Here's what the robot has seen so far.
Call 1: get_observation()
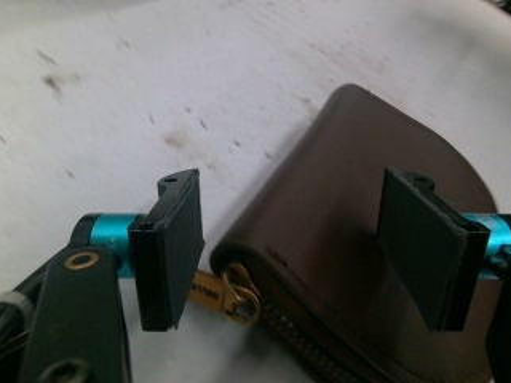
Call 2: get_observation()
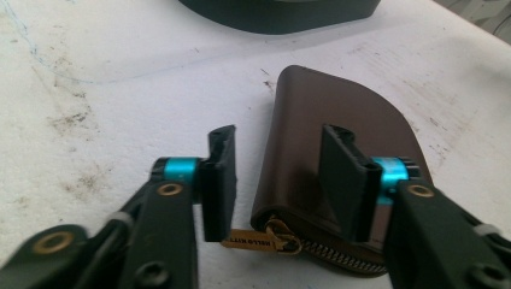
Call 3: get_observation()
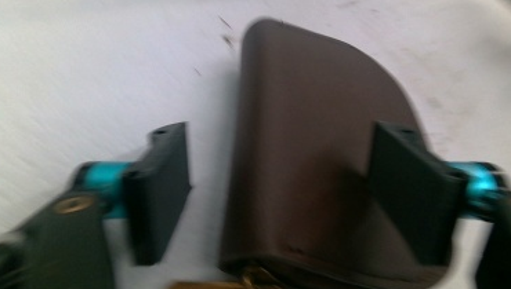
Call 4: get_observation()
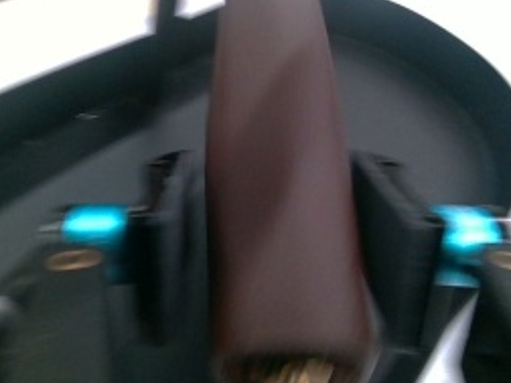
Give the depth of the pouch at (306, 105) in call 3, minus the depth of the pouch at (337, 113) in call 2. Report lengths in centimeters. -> -2.6 cm
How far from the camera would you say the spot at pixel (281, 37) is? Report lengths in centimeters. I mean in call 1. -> 20.8 cm
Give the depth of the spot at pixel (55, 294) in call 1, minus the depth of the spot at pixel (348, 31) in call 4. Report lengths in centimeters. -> -19.9 cm
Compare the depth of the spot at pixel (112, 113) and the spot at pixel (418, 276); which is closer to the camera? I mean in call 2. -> The spot at pixel (418, 276)
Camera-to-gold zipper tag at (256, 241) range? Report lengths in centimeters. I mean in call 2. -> 10.6 cm
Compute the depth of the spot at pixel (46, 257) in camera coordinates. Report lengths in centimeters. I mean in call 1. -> 9.4 cm
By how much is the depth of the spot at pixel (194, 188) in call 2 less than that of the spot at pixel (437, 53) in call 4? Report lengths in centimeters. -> 16.5 cm
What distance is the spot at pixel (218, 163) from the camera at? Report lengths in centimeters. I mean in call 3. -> 10.6 cm
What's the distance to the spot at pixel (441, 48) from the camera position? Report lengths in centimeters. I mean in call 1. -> 29.9 cm
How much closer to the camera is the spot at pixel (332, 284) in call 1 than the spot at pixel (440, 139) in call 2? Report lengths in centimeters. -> 12.0 cm
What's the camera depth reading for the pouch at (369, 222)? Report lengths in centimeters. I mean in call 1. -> 10.3 cm
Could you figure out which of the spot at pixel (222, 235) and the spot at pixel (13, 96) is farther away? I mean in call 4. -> The spot at pixel (13, 96)
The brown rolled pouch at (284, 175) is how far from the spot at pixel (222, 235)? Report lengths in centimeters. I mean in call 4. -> 1.8 cm
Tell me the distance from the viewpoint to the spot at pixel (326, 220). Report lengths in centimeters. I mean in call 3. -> 9.5 cm
